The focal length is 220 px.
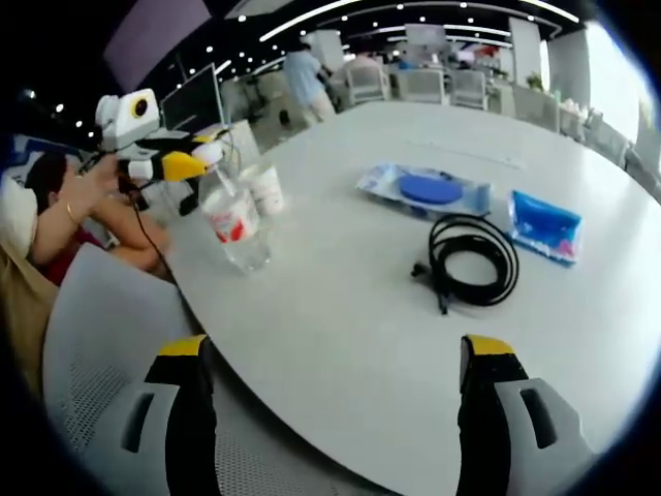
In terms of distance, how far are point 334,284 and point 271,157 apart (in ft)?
1.74

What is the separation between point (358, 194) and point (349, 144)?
0.27 meters

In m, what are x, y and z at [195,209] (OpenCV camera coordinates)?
(-0.377, -0.095, 0.506)

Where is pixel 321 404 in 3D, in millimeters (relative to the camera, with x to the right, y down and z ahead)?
(-11, 139, 154)

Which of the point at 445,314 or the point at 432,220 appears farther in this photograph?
the point at 432,220

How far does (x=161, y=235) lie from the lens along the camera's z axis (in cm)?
38.6

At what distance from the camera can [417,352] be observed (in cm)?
17.0

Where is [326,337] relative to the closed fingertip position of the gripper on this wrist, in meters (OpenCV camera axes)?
(-0.019, 0.036, 0.074)

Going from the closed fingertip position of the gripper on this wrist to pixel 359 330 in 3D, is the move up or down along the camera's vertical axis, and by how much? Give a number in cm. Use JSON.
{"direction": "down", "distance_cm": 2.8}

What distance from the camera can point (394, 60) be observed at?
317.9cm

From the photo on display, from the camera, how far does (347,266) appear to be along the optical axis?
26.1cm

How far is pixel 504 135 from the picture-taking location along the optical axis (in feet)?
1.52

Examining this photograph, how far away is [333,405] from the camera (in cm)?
15.2

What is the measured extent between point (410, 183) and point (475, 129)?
1.481 ft

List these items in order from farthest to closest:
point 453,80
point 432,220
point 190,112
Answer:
1. point 453,80
2. point 190,112
3. point 432,220

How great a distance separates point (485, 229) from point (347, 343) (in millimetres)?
213

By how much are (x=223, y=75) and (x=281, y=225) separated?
5.61 meters

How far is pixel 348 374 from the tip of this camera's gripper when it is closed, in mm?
74

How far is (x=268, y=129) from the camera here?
4.39 metres

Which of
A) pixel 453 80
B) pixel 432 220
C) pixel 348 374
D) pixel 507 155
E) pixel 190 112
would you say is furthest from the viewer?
pixel 453 80

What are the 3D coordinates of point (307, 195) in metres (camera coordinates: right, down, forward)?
(-0.050, -0.090, 0.397)

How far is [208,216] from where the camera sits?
21.4cm

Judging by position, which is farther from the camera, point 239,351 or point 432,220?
point 432,220

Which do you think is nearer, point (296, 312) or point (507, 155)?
point (296, 312)

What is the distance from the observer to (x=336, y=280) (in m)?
0.25

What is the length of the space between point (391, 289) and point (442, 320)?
6.4 centimetres

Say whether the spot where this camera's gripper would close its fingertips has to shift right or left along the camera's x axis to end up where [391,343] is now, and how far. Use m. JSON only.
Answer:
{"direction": "right", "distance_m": 0.041}
